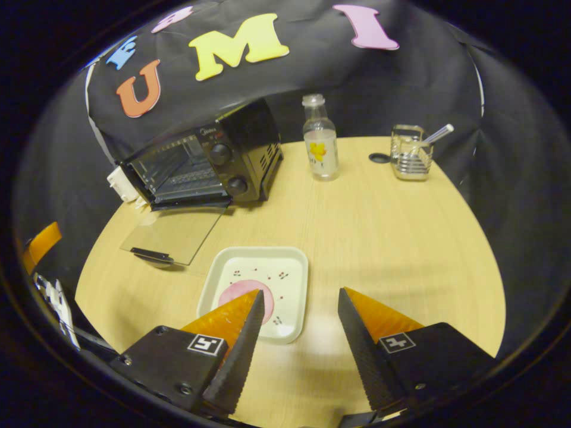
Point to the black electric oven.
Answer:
[203, 163]

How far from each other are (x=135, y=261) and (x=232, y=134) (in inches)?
15.68

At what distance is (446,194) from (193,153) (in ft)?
2.29

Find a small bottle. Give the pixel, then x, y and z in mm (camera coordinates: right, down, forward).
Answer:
(320, 139), at (60, -147, 300)

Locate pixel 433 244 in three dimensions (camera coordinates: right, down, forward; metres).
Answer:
(0.214, 0.048, 0.210)

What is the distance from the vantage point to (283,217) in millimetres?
320

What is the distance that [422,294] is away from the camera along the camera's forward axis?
0.17 meters

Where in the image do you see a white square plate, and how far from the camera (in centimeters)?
(286,287), 22.4 centimeters

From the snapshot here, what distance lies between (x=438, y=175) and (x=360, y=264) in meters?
0.30

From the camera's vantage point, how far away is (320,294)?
20.9 cm

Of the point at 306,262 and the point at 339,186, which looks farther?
the point at 339,186

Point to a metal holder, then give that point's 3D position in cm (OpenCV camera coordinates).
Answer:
[412,153], at (23.6, -13.3, 27.9)

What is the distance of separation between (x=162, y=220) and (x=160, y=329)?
1.426 ft

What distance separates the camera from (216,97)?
0.50 meters

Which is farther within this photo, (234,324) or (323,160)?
(323,160)

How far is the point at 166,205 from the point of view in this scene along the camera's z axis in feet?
1.34

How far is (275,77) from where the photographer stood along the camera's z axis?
437mm

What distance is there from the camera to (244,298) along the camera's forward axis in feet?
0.41

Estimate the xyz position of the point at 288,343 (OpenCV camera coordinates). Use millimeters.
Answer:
(1, 169, 169)

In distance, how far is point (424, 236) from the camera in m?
0.22

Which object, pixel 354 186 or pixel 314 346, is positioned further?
pixel 354 186
